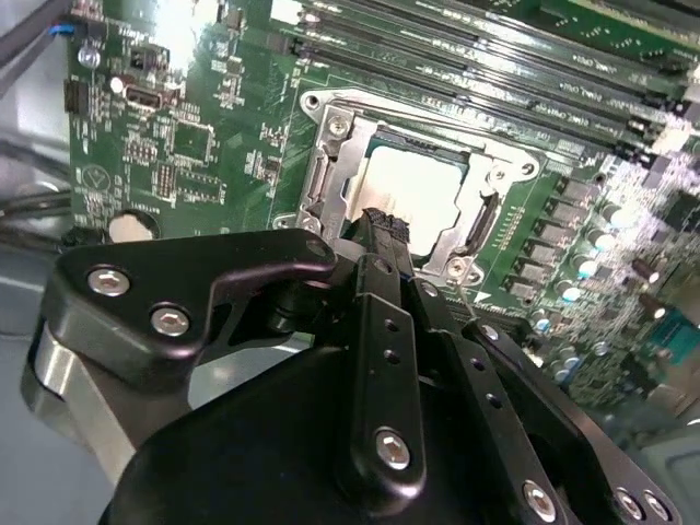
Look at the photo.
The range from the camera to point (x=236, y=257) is 4 inches.
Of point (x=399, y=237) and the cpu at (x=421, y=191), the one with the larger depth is the cpu at (x=421, y=191).
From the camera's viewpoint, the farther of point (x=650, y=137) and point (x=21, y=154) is point (x=21, y=154).
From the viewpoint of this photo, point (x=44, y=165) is 8 inches away.
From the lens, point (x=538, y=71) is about 6 inches away.
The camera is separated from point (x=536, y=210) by 8 inches.
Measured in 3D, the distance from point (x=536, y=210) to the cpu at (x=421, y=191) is 2 inches.
